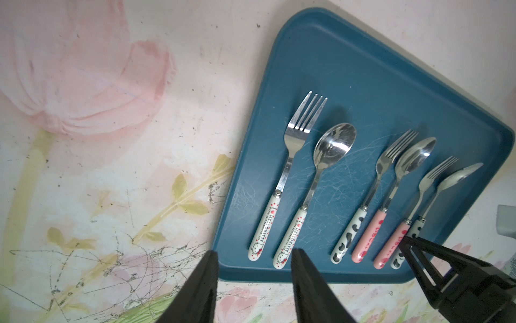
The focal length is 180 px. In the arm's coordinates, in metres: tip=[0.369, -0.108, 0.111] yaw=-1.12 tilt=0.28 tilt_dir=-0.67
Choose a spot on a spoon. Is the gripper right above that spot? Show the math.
Spoon: pixel (416, 154)
Where the gripper would land: (232, 182)
Gap right in the picture ≈ 0.213 m
Gap up in the picture ≈ 0.013 m
Picture right, in the arm's axes = (cos(yaw), sin(yaw)) = (cos(-1.12), sin(-1.12)) = (0.436, -0.900)
Picture up, in the arm's axes = (-sin(yaw), cos(yaw)) = (0.900, 0.436)
Move = gap right × picture right + gap up × picture up = 0.213 × (0.436, -0.900) + 0.013 × (0.900, 0.436) = (0.105, -0.186) m
Goal = tip + move = (0.369, -0.108) + (0.105, -0.186) = (0.474, -0.294) m
Length of the move = √(0.105² + (-0.186)²) = 0.214 m
Lined up (within 0.02 m)? 0.214 ≥ 0.02, so no
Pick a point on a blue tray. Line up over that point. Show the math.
Blue tray: pixel (384, 95)
Where the gripper would land: (232, 182)
Gap right in the picture ≈ 0.159 m
Gap up in the picture ≈ 0.073 m
Picture right, in the arm's axes = (cos(yaw), sin(yaw)) = (cos(-1.12), sin(-1.12)) = (0.436, -0.900)
Picture up, in the arm's axes = (-sin(yaw), cos(yaw)) = (0.900, 0.436)
Move = gap right × picture right + gap up × picture up = 0.159 × (0.436, -0.900) + 0.073 × (0.900, 0.436) = (0.135, -0.111) m
Goal = tip + move = (0.369, -0.108) + (0.135, -0.111) = (0.504, -0.219) m
Length of the move = √(0.135² + (-0.111)²) = 0.175 m
Lined up already (within 0.02 m)? 0.175 ≥ 0.02, so no
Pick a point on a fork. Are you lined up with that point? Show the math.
Fork: pixel (382, 258)
Where the gripper would land: (232, 182)
Gap right in the picture ≈ 0.226 m
Gap up in the picture ≈ -0.151 m
Picture right, in the arm's axes = (cos(yaw), sin(yaw)) = (cos(-1.12), sin(-1.12)) = (0.436, -0.900)
Picture up, in the arm's axes = (-sin(yaw), cos(yaw)) = (0.900, 0.436)
Move = gap right × picture right + gap up × picture up = 0.226 × (0.436, -0.900) + (-0.151) × (0.900, 0.436) = (-0.037, -0.269) m
Goal = tip + move = (0.369, -0.108) + (-0.037, -0.269) = (0.332, -0.377) m
Length of the move = √((-0.037)² + (-0.269)²) = 0.272 m
Lined up (within 0.02 m)? 0.272 ≥ 0.02, so no
